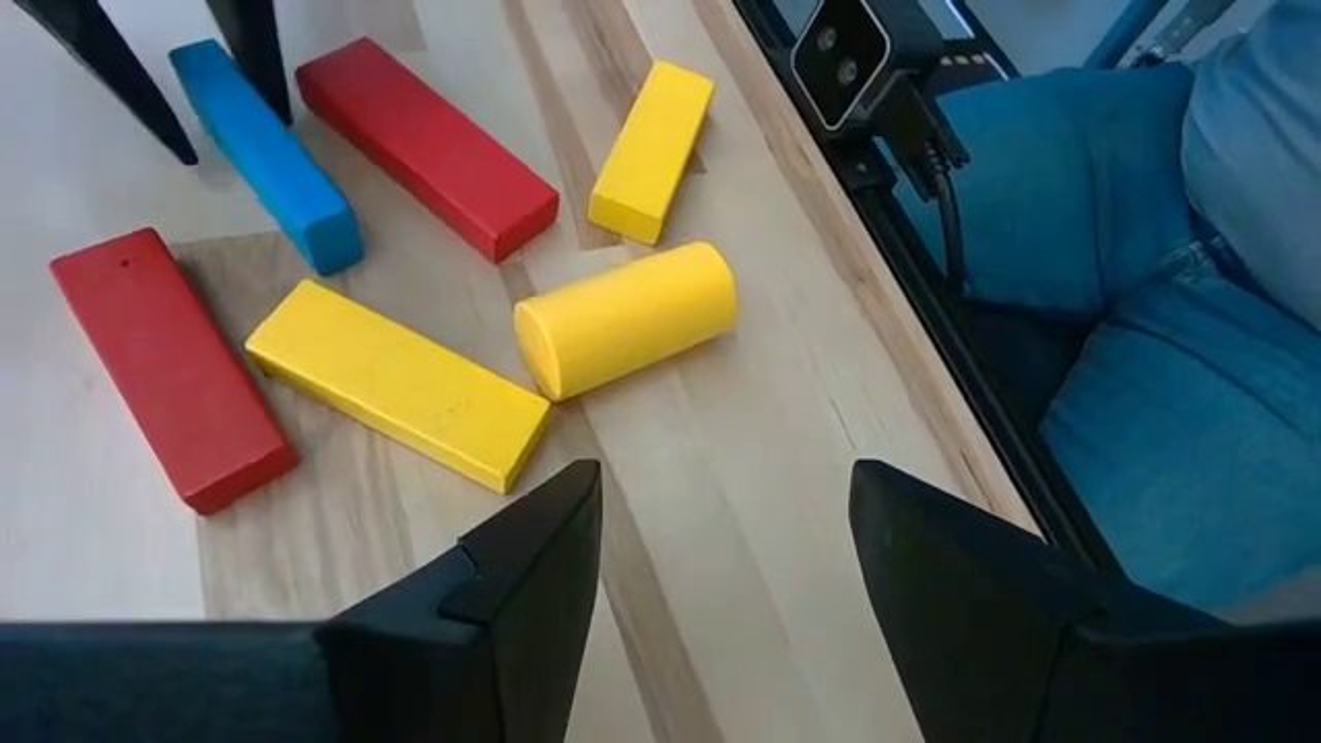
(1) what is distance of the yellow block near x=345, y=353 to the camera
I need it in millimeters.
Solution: The camera is 173 millimeters from the yellow block near x=345, y=353.
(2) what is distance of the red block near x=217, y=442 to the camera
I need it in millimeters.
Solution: The camera is 156 millimeters from the red block near x=217, y=442.
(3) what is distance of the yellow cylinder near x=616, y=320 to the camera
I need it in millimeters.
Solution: The camera is 183 millimeters from the yellow cylinder near x=616, y=320.
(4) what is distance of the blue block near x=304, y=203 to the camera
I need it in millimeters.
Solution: The camera is 180 millimeters from the blue block near x=304, y=203.
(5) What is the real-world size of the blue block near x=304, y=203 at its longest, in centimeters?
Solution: About 8.0 centimeters, I think.
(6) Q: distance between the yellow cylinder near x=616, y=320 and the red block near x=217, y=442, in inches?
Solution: approx 4.0 inches
